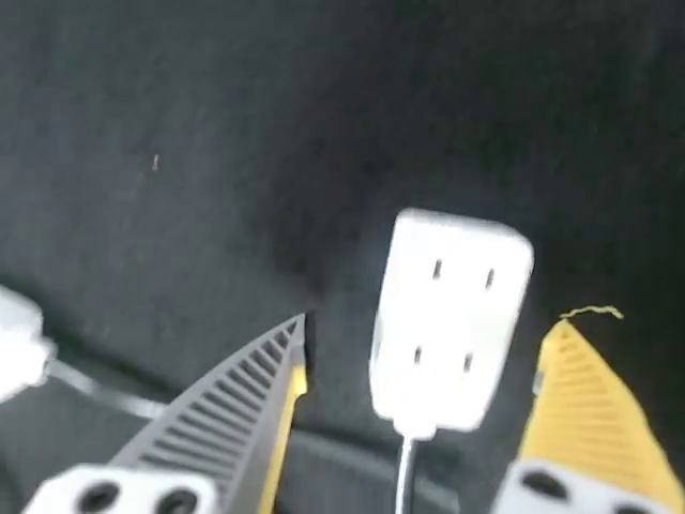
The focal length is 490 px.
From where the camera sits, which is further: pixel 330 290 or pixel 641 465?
pixel 330 290

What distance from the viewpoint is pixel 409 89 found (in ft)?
0.408

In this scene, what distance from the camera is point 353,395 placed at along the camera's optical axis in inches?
5.83

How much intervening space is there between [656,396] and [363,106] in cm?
11.3

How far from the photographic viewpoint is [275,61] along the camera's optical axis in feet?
0.419

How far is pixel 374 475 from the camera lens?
0.505 feet

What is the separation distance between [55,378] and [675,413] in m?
0.190

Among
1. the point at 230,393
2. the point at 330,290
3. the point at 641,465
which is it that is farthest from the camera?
the point at 330,290

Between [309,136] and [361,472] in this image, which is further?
[361,472]

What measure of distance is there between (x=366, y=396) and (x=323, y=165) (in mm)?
70

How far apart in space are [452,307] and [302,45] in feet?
0.249

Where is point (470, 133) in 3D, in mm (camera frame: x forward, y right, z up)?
(125, 36, 30)

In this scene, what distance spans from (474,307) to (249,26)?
0.297ft

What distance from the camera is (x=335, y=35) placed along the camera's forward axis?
12.4cm

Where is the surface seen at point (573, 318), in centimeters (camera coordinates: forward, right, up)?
(13.3, 6.6, -1.8)

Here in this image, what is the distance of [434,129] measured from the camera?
126 millimetres

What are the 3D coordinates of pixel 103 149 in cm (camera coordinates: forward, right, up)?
(14.1, -6.6, 2.9)

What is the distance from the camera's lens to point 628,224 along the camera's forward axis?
0.125m

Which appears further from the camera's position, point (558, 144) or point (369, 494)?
point (369, 494)

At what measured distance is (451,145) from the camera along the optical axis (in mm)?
126

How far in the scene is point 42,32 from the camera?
5.32 inches

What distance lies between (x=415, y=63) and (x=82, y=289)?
0.119m

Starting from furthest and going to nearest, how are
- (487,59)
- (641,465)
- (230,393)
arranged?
(487,59), (230,393), (641,465)
